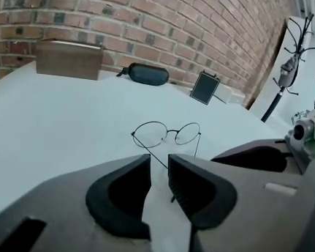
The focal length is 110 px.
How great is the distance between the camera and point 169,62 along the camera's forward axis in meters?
0.457

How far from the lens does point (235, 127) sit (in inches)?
14.80

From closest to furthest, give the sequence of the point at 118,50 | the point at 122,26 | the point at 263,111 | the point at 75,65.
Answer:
the point at 75,65 < the point at 122,26 < the point at 118,50 < the point at 263,111

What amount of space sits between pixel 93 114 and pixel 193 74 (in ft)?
1.804

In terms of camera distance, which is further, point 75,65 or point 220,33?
point 220,33

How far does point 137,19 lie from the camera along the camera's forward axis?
0.285 metres

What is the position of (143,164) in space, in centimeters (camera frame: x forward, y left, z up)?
(10.0, 1.2, -3.5)

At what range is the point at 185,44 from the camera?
412mm

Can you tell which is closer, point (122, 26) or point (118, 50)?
point (122, 26)

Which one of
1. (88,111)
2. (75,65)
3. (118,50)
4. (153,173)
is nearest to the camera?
(153,173)

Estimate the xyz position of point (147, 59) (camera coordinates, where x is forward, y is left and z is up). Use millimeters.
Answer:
(414, 46, 281)

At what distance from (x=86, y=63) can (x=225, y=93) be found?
0.681 metres

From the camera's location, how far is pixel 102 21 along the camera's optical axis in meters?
0.251

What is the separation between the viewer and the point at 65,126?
0.158m

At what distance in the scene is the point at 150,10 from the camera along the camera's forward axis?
27.1 cm

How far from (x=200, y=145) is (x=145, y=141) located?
12.4cm

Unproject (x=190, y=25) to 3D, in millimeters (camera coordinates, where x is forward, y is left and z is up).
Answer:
(352, -149, 439)

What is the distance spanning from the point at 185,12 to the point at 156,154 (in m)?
0.546

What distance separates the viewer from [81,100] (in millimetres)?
214

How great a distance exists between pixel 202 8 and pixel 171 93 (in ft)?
1.441

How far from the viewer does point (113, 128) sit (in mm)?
198

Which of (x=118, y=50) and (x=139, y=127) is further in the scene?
(x=118, y=50)

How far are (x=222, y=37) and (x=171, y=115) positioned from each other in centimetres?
57.9
